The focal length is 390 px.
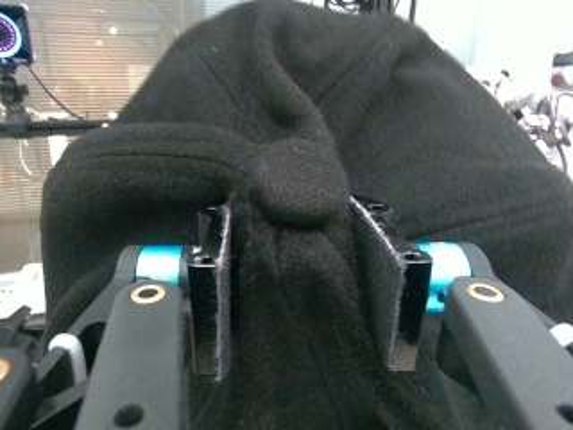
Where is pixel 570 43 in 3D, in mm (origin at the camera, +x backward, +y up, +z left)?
(-2841, 1173, -1932)

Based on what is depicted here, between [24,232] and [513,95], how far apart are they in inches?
134.70

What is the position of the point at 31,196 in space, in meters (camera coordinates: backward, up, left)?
(-2.372, 0.123, 1.656)

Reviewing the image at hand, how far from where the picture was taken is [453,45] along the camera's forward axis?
321.0 centimetres

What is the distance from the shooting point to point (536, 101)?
288.0cm

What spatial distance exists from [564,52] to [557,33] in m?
0.155

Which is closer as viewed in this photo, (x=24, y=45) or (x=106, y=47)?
(x=24, y=45)

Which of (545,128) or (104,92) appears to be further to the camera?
(545,128)

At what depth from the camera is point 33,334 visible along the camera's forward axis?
0.370 m

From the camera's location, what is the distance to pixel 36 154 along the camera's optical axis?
2.315m

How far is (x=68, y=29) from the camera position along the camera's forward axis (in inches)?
82.32

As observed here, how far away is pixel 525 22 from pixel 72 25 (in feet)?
10.370

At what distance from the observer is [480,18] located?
10.848 ft

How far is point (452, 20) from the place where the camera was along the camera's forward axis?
314.8 centimetres

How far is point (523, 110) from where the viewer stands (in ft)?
9.319

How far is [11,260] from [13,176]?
22.07 inches

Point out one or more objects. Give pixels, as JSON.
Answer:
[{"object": "fabric", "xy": [301, 115]}]

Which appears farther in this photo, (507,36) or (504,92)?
(507,36)
